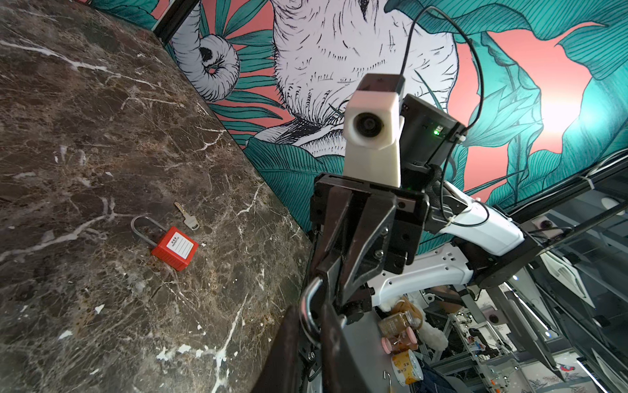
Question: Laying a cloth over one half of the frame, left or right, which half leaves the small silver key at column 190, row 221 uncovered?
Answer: right

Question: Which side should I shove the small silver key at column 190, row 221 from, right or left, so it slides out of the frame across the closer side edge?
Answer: right

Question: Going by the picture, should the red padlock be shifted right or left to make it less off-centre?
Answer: right

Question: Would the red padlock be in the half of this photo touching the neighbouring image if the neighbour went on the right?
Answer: no

